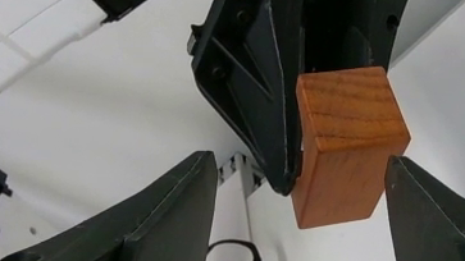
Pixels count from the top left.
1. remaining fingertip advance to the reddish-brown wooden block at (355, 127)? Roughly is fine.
0.01m.
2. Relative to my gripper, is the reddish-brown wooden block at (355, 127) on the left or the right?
Right.
